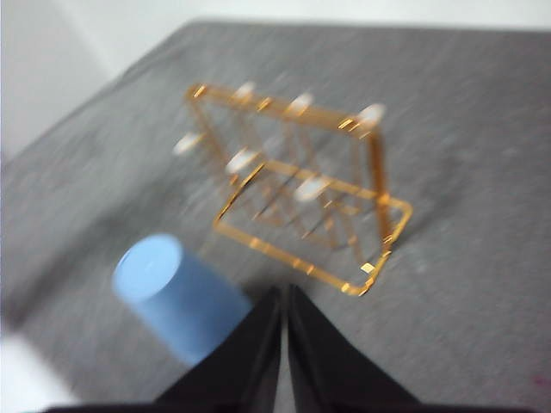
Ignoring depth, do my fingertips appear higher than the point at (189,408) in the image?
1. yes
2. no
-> 1
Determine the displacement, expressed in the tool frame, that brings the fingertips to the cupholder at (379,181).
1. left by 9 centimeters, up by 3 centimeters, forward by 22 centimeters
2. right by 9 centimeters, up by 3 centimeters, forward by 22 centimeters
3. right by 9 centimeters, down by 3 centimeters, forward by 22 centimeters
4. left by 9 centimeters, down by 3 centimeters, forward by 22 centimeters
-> 3
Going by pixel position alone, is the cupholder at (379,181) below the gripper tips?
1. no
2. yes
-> 1
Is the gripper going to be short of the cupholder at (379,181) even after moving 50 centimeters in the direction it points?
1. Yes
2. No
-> 2
